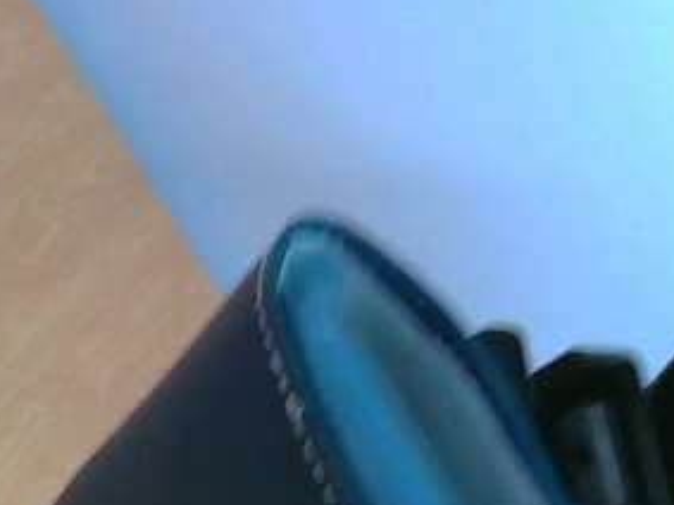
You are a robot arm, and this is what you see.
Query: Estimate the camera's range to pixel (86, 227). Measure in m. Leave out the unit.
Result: 0.695
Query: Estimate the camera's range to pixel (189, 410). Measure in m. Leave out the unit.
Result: 0.130
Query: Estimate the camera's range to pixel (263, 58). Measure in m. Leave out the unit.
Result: 0.779
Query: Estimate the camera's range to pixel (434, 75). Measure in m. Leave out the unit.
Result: 0.761
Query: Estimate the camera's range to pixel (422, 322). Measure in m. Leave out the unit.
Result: 0.137
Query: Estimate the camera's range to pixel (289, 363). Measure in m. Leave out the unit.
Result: 0.118
